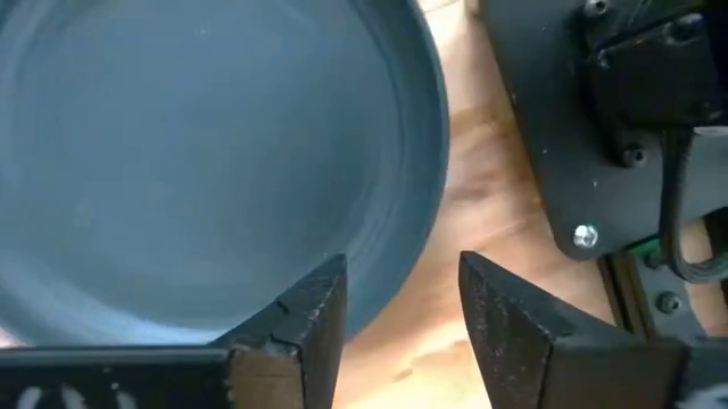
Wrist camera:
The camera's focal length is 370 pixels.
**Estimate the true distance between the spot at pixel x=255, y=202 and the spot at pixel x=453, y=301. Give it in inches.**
roughly 4.1 inches

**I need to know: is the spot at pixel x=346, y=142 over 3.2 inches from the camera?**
Yes

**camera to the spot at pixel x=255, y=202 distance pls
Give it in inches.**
Around 6.4 inches.

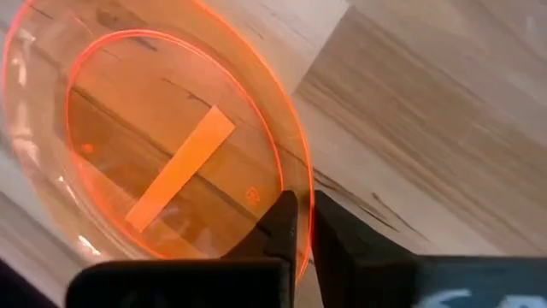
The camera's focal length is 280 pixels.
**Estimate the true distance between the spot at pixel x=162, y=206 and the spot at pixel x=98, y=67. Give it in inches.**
roughly 2.8 inches

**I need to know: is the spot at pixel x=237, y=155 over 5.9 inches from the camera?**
No

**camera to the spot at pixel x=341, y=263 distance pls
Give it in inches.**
Around 2.6 inches.

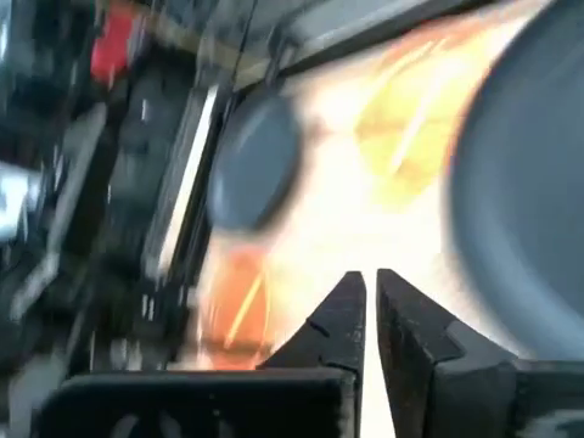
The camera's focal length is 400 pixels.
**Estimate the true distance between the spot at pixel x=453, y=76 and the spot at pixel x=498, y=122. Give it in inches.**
roughly 5.6 inches

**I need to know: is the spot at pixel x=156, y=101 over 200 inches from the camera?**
No

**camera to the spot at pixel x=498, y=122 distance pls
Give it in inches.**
Around 7.6 inches.

